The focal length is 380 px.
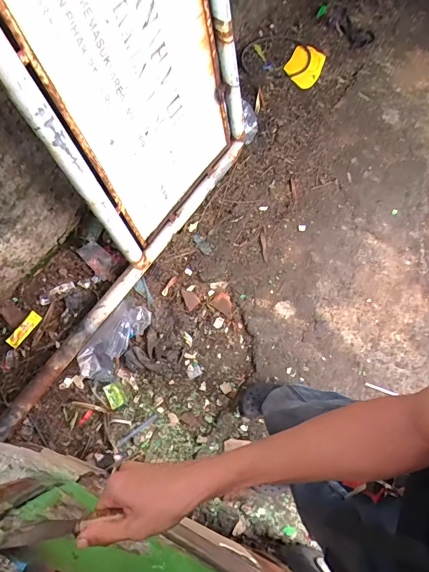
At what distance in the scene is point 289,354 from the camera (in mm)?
1303

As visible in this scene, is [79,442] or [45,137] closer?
[45,137]

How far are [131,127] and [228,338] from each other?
72.8cm

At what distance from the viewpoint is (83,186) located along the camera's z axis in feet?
3.017

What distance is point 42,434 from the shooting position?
3.857 ft

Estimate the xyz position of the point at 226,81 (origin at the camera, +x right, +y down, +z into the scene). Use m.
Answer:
(0.037, -0.635, 1.188)

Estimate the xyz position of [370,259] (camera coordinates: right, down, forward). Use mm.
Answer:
(579, -97, 1417)

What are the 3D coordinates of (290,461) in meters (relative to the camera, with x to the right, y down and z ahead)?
(0.076, 0.175, 0.381)

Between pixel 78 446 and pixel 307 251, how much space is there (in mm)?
1012

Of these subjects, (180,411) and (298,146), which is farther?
(298,146)

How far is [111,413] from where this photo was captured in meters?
1.232

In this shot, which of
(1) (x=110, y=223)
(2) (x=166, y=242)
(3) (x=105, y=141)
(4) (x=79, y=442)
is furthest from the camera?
(2) (x=166, y=242)

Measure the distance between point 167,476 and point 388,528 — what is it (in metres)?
0.292

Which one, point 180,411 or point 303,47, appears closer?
point 180,411

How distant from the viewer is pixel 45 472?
0.625 m

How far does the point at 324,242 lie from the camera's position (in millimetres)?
1417

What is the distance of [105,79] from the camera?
0.873 m

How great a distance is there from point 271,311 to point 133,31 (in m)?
0.900

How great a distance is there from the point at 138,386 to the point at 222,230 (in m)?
0.617

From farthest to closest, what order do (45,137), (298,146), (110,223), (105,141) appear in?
(298,146) → (110,223) → (105,141) → (45,137)

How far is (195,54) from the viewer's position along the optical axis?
1.045 meters

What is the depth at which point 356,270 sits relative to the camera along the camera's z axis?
55.31 inches

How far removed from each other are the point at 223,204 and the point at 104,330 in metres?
0.612
